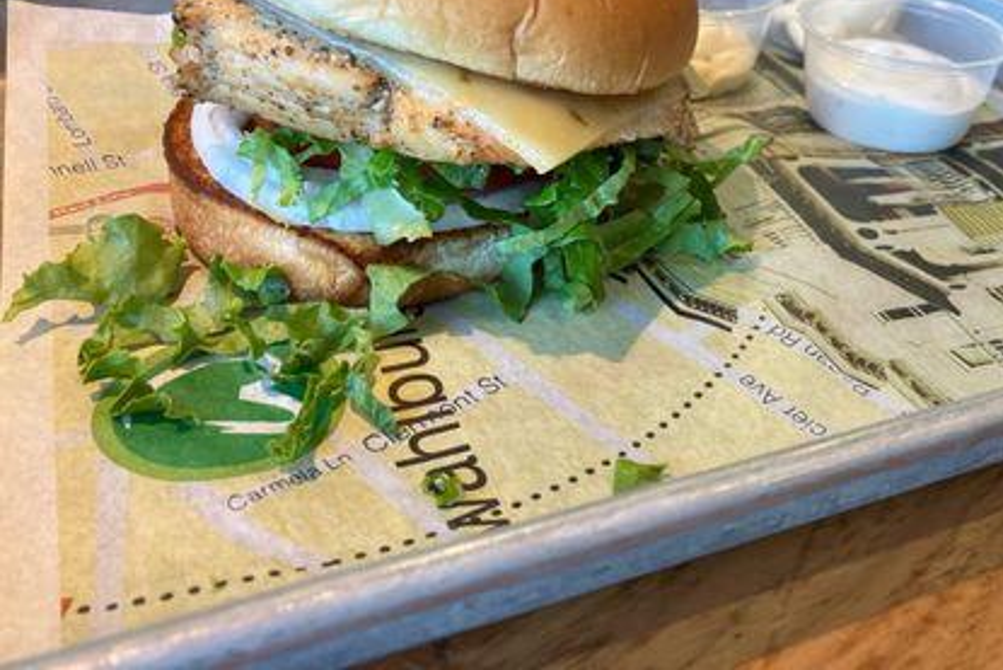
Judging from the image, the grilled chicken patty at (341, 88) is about 12.1 cm long.
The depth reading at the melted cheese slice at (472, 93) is 36.8 cm.
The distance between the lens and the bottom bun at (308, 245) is 37.4 cm.
